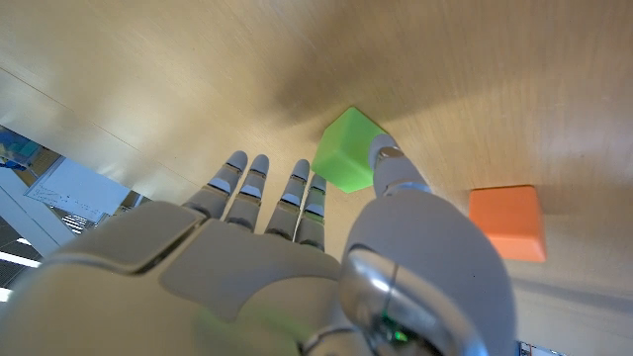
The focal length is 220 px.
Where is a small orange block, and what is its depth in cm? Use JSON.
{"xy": [504, 208], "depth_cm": 17.3}
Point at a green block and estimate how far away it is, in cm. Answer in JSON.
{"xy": [339, 162], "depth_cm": 15.2}
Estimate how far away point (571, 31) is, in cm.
9.7
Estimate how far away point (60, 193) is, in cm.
321.3
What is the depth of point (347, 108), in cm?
17.3
